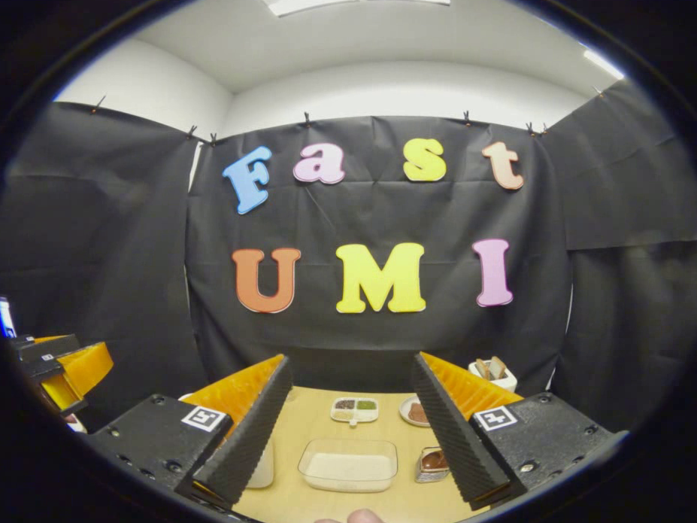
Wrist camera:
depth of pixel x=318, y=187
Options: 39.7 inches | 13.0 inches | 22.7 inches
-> 39.7 inches
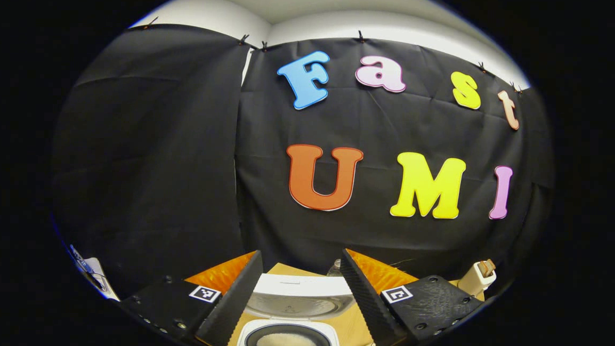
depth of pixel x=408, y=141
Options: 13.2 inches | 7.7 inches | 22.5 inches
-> 22.5 inches
